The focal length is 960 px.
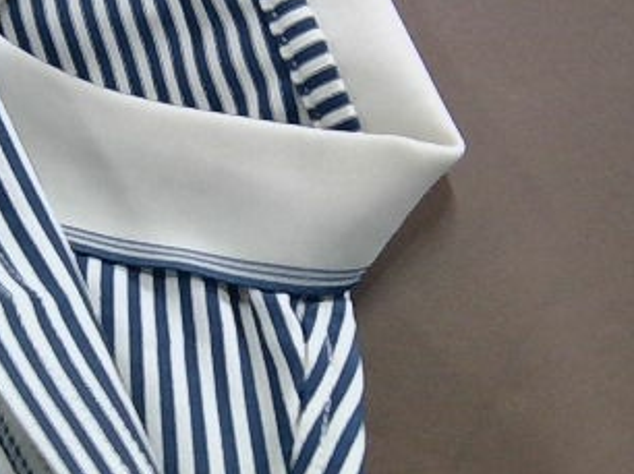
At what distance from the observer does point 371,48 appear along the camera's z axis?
0.237 m

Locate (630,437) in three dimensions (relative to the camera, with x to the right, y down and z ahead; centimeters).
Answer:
(7.2, 4.7, 22.7)

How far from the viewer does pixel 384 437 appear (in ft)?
0.749

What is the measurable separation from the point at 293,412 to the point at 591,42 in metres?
0.115

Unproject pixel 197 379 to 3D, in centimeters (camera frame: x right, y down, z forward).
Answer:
(-2.8, 3.4, 22.3)

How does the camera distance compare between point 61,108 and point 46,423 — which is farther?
point 61,108

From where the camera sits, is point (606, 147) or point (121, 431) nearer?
point (121, 431)

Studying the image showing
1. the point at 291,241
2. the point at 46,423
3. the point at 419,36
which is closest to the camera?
the point at 46,423

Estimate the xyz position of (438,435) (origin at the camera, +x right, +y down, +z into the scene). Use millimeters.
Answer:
(29, 47, 228)

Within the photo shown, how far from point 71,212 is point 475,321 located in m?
0.101

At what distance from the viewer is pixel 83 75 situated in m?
0.240

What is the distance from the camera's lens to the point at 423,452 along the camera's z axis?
22.8 cm

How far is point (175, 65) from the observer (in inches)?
9.42

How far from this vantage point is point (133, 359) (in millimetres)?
224

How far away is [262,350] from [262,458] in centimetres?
2.5

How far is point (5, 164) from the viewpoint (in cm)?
22.8

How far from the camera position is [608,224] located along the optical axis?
236 mm

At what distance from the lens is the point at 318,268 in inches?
8.87

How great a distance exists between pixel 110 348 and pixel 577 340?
0.110 m

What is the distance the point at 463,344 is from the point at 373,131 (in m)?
0.055

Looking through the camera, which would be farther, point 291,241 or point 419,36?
point 419,36

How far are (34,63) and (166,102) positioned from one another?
36 millimetres

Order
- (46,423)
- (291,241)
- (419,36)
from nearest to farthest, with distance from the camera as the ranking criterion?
(46,423), (291,241), (419,36)
